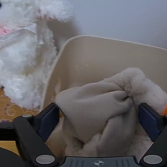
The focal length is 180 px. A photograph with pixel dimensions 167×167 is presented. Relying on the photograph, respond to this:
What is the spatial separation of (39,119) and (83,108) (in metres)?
0.03

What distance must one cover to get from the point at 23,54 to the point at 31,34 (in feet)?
0.09

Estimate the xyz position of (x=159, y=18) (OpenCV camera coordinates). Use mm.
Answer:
(157, -134, 340)

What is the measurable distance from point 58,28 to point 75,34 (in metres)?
0.04

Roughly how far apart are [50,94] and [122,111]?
10.7cm

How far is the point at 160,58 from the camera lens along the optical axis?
0.948 ft

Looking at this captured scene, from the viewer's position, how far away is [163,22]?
34.7 centimetres

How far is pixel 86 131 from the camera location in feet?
0.43

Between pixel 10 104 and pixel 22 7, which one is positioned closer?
pixel 22 7

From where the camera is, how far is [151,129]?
113 millimetres

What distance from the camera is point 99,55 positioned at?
0.29m

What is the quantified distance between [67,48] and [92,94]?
13.5cm

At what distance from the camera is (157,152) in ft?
0.22

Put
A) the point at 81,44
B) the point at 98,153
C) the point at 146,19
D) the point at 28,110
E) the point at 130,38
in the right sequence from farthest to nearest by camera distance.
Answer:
the point at 130,38
the point at 146,19
the point at 28,110
the point at 81,44
the point at 98,153

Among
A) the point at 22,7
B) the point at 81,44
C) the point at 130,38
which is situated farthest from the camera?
the point at 130,38

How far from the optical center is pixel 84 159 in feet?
0.21

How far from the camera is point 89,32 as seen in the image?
14.41 inches

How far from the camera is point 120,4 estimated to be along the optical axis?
12.41 inches

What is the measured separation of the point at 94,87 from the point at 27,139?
0.245 ft

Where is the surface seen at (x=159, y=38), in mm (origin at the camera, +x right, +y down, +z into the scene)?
(173, -101, 383)

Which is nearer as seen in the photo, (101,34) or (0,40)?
(0,40)

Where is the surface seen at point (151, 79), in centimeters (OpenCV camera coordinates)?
(12.4, -0.6, 32.1)

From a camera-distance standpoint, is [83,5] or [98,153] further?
[83,5]
